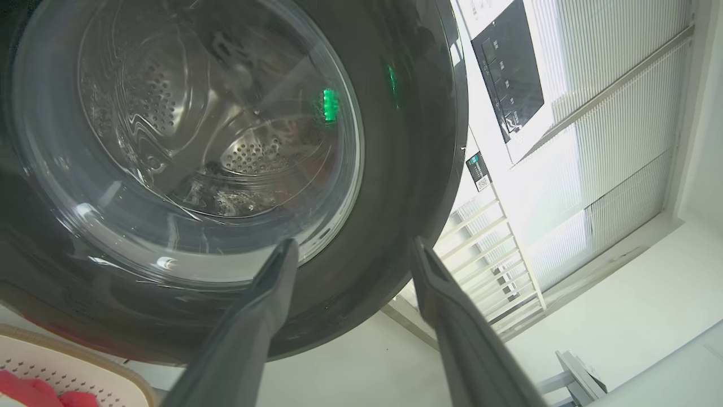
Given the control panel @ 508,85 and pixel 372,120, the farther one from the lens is the control panel @ 508,85.
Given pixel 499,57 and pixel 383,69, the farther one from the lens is pixel 499,57.
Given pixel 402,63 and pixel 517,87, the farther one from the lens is pixel 517,87.
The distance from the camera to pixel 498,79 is 328 mm.
